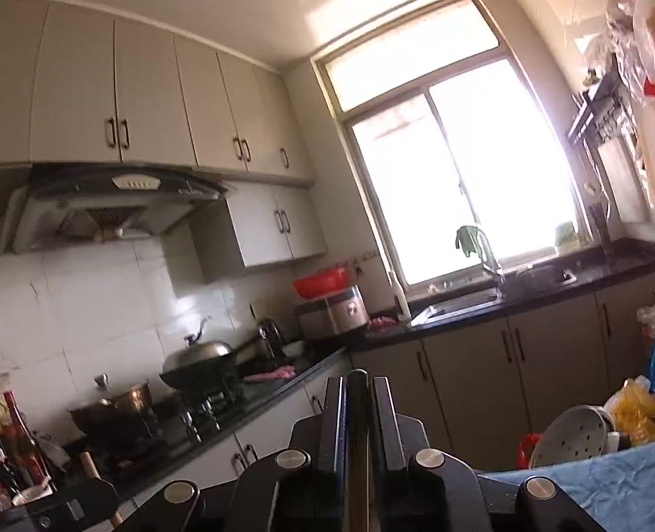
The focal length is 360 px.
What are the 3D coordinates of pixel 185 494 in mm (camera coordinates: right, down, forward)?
(-32, 48, 62)

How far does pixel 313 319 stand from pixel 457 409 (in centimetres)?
77.2

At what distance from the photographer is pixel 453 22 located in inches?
71.03

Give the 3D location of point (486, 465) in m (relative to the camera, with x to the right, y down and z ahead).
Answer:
(0.719, 0.908, 1.348)

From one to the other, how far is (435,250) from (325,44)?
1560 millimetres

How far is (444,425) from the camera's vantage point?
143.3cm

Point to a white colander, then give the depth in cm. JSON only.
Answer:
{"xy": [575, 435], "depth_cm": 63.6}

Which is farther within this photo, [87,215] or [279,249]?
[279,249]

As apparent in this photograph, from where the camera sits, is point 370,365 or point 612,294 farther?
point 370,365

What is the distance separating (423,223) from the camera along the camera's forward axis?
2075 mm

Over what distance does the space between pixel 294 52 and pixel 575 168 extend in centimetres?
186.2

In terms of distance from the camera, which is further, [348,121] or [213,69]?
[348,121]

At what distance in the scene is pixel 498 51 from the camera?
5.487 feet

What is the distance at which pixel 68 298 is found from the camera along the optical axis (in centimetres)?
113.2

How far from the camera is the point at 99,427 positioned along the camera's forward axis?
0.830m

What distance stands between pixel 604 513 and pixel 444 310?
4.626 ft

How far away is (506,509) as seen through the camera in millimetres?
60

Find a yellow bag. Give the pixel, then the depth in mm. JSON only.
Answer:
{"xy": [637, 408], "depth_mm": 516}

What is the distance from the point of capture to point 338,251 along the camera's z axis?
2.232 m
